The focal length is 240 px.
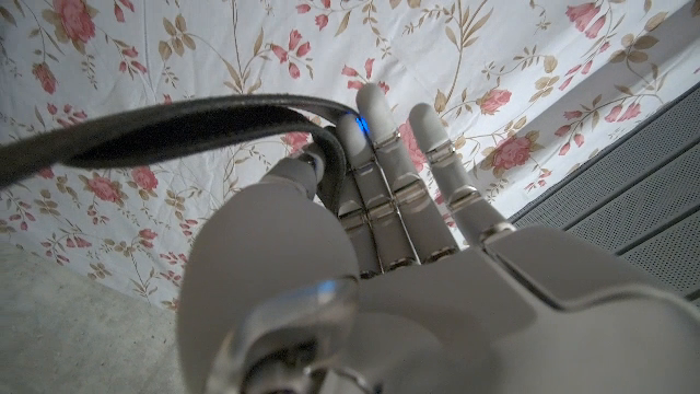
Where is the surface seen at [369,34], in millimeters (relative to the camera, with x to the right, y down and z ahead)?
(26, -221, 336)

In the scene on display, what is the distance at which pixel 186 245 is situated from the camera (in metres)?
0.549

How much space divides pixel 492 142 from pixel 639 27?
7.76 inches

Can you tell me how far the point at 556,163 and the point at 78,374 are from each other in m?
1.066

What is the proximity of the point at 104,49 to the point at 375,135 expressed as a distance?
49.6cm

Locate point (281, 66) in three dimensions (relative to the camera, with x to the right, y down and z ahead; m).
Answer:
(-0.103, -0.196, 0.363)

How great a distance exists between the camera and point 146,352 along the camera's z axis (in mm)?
667

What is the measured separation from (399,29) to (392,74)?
0.052m

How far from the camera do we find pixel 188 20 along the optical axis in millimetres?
345

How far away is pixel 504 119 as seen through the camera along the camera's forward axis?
367 millimetres

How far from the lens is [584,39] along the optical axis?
1.028 ft

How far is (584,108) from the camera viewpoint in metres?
0.350

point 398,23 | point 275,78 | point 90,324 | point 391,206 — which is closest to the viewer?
point 391,206

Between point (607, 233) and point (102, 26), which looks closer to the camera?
point (102, 26)

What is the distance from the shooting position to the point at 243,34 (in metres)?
0.349

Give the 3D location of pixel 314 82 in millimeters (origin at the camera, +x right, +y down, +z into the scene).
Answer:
(-55, -176, 370)

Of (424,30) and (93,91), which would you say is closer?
(424,30)

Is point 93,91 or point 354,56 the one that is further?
point 93,91

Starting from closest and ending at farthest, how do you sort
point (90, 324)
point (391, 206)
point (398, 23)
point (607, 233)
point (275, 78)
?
point (391, 206) → point (398, 23) → point (275, 78) → point (90, 324) → point (607, 233)

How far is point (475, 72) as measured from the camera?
0.340 m

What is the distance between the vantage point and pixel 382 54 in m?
0.344

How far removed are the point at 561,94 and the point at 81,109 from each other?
2.538 feet
